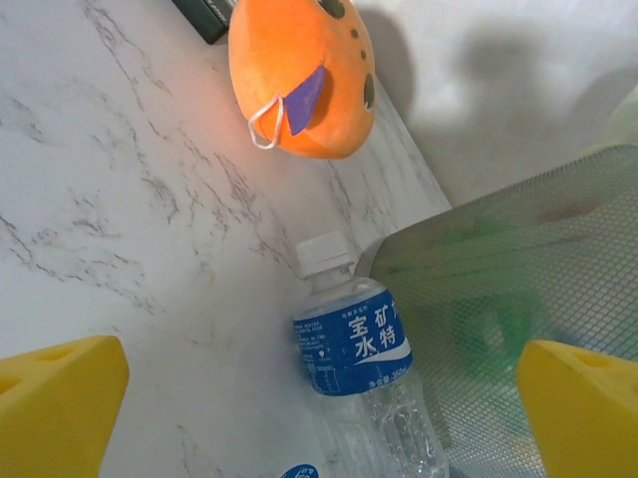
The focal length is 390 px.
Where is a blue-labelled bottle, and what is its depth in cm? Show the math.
Position in the image: (375, 430)
Opposite edges: (310, 377), (410, 349)
Size in pixels = √((410 − 310)² + (377 − 349)²) = 104 px
Physical size ≈ 5.9 cm
Distance from the camera = focal length × physical size ÷ size in pixels = 390 × 5.9 ÷ 104 = 22.1 cm
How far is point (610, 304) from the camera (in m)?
0.192
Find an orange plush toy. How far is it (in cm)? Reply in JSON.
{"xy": [302, 59], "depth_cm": 20.8}
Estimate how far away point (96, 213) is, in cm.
17.1
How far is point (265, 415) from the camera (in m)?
0.211
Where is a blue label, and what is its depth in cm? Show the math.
Position in the image: (355, 348)
Opposite edges: (306, 364), (402, 331)
Size in pixels = √((402 − 306)² + (364 − 331)²) = 102 px
Physical size ≈ 5.8 cm
Distance from the camera = focal length × physical size ÷ size in pixels = 390 × 5.8 ÷ 102 = 22.2 cm
